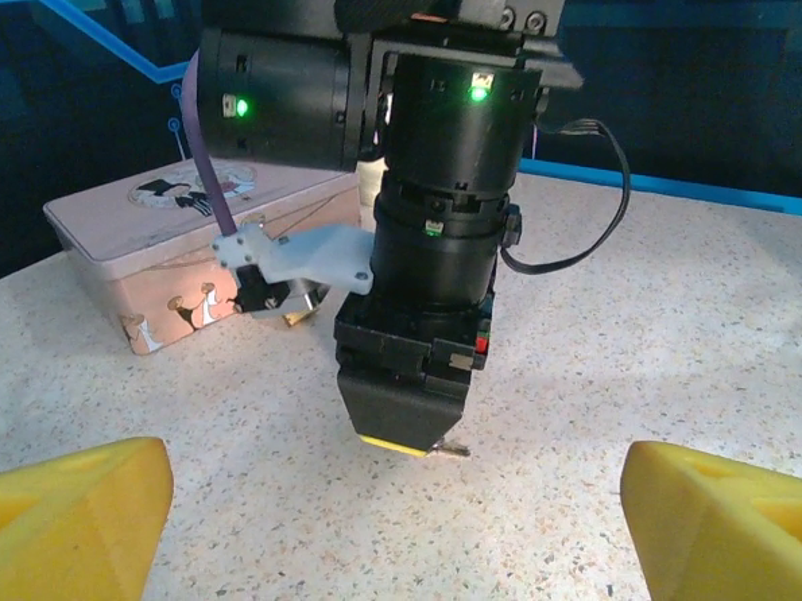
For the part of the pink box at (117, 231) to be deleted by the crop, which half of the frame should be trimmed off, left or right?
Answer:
left
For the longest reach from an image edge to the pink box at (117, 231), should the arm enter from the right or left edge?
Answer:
right
